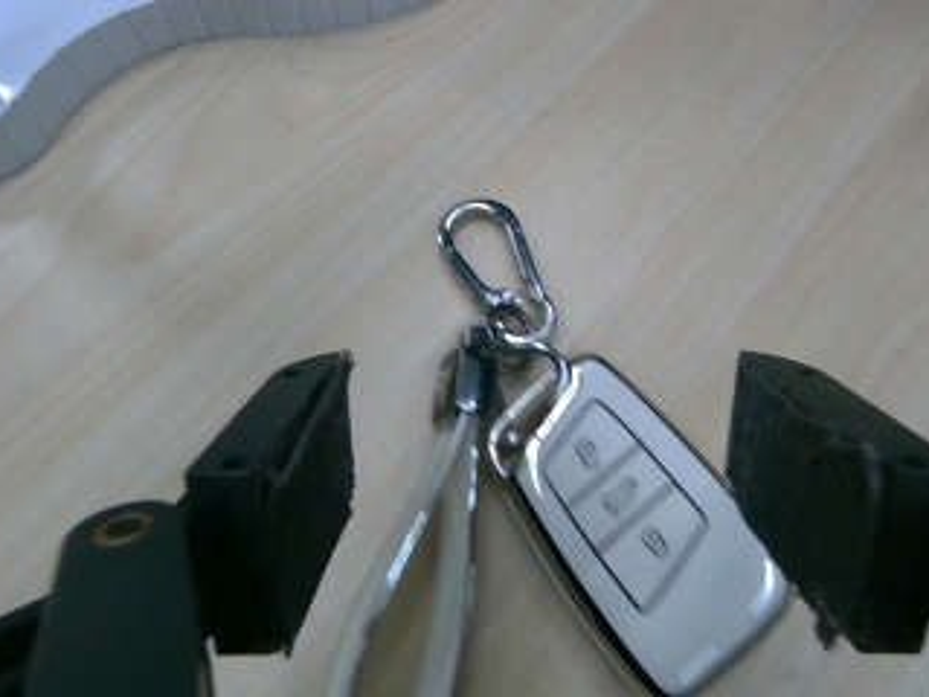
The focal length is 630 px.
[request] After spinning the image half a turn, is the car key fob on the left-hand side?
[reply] yes
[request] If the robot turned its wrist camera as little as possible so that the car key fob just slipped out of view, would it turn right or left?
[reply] left
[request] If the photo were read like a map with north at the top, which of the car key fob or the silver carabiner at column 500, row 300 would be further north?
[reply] the silver carabiner
